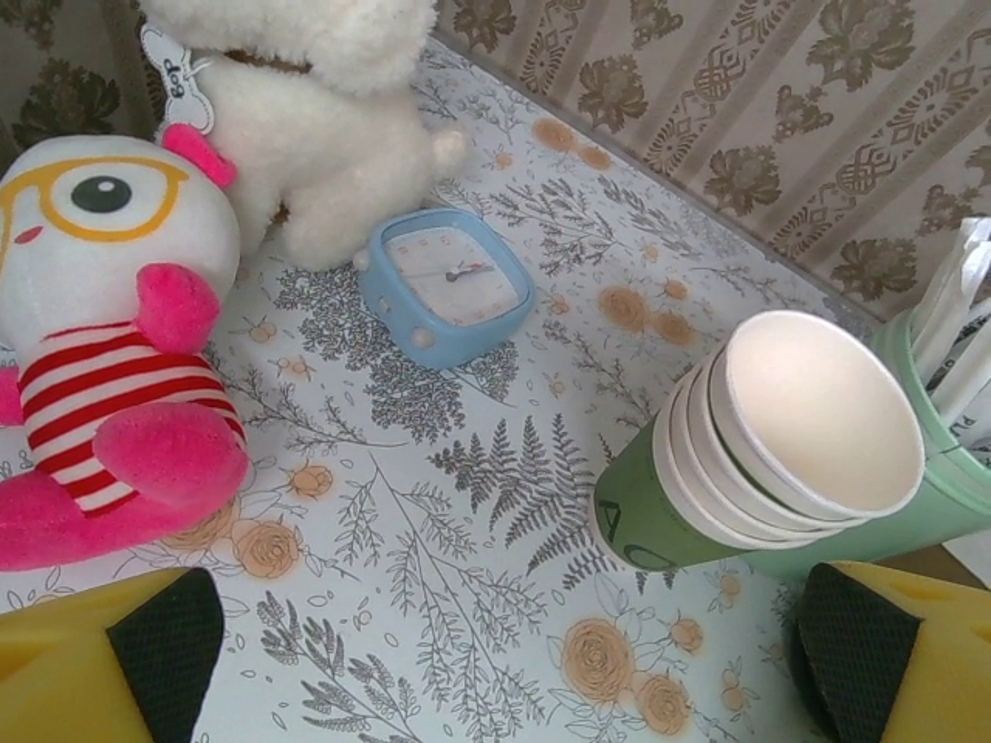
Prompt: Seen from the wrist camera, should the robot steer its gripper left or right to approach the pink-striped toy at <107, 356>?
Response: left

Prompt: The pink-striped toy at <107, 356> would end up on which side, left or right, if the picture were turned through 180°?
Response: right

Prompt: Is it correct to say that the blue clock at <448, 282> sits farther from the camera than the pink-striped toy at <107, 356>?
Response: yes

